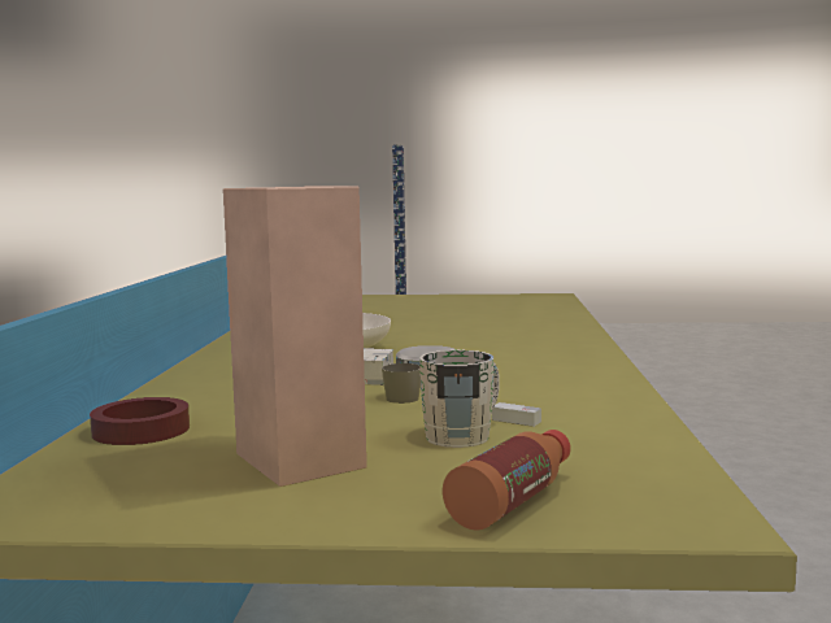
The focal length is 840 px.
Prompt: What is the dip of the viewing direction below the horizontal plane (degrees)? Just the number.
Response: 9

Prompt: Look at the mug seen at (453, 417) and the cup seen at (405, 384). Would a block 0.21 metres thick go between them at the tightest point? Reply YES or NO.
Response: NO

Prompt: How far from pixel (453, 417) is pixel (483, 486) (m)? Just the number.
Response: 0.20

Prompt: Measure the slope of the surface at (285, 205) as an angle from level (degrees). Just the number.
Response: 90

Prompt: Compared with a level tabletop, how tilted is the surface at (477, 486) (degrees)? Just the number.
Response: 90

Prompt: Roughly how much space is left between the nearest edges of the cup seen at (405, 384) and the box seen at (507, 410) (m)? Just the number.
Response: 0.11

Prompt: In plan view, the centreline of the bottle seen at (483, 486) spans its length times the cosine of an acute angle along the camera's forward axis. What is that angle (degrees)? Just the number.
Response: 35

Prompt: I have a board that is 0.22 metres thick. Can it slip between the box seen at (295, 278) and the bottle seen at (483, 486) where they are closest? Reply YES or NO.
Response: NO

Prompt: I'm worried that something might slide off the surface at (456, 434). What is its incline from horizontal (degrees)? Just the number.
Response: 83

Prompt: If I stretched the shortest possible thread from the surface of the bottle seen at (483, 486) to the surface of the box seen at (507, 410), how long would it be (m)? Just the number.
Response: 0.13

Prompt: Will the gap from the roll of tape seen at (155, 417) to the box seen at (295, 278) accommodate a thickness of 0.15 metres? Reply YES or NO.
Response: NO

